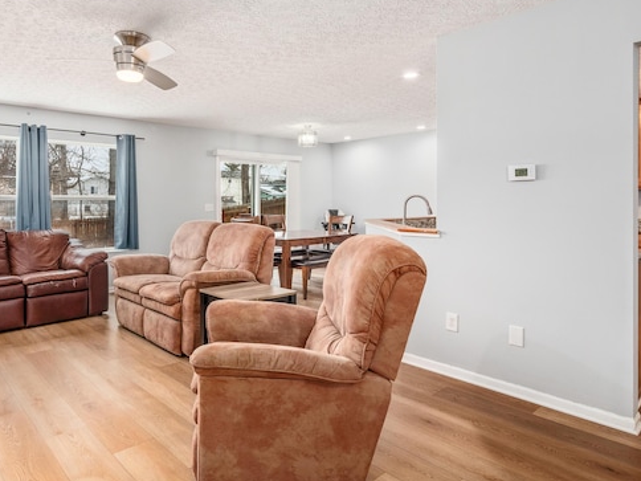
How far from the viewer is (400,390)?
2.97 meters

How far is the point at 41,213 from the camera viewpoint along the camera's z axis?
537 cm

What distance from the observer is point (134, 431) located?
7.83 ft

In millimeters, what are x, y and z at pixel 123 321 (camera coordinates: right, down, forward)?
(-1917, 788, 4337)

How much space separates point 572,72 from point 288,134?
5.57 metres

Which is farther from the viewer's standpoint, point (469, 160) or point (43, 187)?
point (43, 187)

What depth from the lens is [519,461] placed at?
2.15m

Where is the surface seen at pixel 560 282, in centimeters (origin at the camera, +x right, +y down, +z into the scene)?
(140, 25, 272)

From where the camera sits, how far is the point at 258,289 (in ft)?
10.7

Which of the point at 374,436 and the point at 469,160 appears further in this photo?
the point at 469,160

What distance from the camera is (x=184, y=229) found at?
4.82m

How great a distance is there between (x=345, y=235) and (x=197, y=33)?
11.9ft

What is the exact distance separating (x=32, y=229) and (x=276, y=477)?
194 inches

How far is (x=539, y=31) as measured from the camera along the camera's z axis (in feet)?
9.23

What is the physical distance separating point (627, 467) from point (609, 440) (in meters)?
0.26

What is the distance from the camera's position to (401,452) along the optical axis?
87.4 inches

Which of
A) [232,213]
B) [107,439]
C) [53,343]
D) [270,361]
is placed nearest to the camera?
[270,361]

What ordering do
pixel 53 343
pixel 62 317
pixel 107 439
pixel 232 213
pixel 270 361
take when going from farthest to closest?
pixel 232 213, pixel 62 317, pixel 53 343, pixel 107 439, pixel 270 361

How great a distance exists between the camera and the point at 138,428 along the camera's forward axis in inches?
95.1

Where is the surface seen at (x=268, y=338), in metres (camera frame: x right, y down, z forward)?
(-0.25, 0.46, 2.13)

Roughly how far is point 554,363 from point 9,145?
6.13 m

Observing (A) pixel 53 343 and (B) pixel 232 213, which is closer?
(A) pixel 53 343

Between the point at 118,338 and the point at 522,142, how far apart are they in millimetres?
3664
